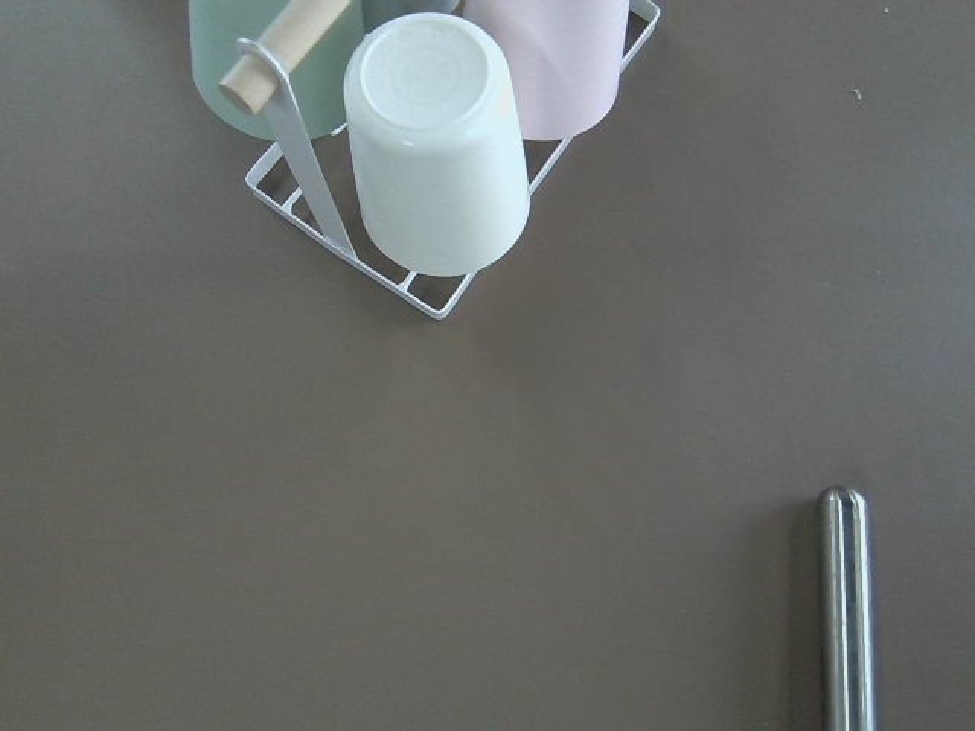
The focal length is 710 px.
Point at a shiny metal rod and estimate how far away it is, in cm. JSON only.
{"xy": [844, 549], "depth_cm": 36.0}
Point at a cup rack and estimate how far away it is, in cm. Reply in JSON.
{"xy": [326, 232], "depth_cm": 36.9}
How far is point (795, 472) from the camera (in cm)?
38.3
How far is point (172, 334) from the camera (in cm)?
38.3
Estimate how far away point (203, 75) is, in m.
0.30
